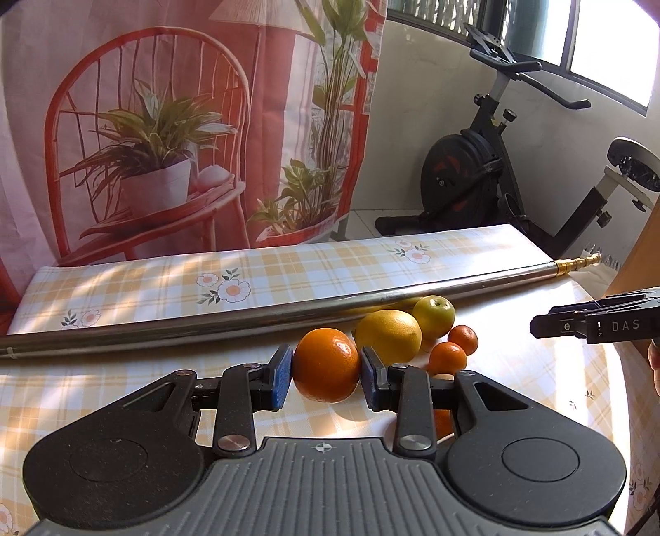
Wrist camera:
- Estimate the distance that separates the table at (89, 385) and the spot at (459, 310). In centimetres, please.
= 42.6
- Which one's nearer, the spot at (195, 310) or the spot at (109, 153)?
= spot at (195, 310)
- Is the spot at (556, 402) more distant from the camera than 20 cm? (Y/N)
= Y
- I want to know how far the spot at (556, 402) is from the spot at (195, 310). In centimetres, please.
= 42.6
- What's the distance between the spot at (208, 371) and the spot at (181, 132) (centimetres)?
= 42.0
- Where along the depth axis is the spot at (208, 371), counting from the camera (centimetres)?
= 26.2
- I'd like to know which is nearer the camera: the spot at (459, 310) or the table at (89, 385).
= table at (89, 385)
- I need the actual distance from the spot at (109, 153) to the spot at (305, 203), not the on-screen one. In centimetres, please.
= 57.7
